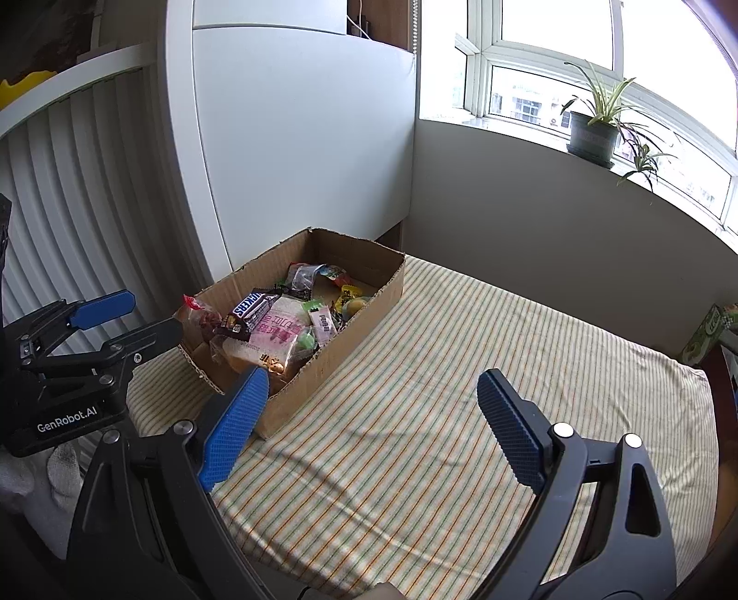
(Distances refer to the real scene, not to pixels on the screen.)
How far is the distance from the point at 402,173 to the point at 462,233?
0.25 meters

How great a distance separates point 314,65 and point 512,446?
53.9 cm

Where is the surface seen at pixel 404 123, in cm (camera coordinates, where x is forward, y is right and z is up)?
(66.9, 9.2, 45.1)

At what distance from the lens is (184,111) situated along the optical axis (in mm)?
231

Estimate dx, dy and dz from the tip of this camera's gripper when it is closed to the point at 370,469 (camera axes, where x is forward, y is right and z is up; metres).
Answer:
(0.080, -0.001, -0.116)

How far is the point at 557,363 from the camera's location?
0.29 m

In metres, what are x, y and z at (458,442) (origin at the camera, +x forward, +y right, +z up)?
(0.226, 0.081, -0.139)

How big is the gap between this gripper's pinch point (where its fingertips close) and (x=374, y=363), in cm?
17.8

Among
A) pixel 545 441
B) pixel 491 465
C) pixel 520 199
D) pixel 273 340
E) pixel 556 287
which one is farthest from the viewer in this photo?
pixel 556 287

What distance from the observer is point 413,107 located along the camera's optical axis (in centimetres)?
67.3

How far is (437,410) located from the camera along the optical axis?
257 millimetres

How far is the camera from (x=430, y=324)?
0.35 meters

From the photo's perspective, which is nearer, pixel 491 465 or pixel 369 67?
pixel 491 465

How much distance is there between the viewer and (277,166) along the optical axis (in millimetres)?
405

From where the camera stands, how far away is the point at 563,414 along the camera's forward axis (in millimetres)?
236

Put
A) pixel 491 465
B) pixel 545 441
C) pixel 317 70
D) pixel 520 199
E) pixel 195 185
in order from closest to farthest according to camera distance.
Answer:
pixel 545 441 < pixel 491 465 < pixel 195 185 < pixel 317 70 < pixel 520 199

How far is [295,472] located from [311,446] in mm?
29

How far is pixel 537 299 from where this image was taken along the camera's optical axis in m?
0.78

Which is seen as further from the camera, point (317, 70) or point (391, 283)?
point (317, 70)

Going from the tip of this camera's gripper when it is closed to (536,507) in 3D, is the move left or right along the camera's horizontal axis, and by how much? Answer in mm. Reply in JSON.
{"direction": "right", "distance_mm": 37}

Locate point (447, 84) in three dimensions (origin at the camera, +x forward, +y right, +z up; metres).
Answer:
(0.771, 0.270, 0.721)

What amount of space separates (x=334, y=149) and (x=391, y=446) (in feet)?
1.65

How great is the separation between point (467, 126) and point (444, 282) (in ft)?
1.66

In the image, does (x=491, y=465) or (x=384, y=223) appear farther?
(x=384, y=223)

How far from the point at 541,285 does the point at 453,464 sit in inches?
28.28

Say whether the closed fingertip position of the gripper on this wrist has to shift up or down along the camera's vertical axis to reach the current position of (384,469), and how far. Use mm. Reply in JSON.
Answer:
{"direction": "down", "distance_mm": 116}

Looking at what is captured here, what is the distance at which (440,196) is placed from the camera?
0.80 m
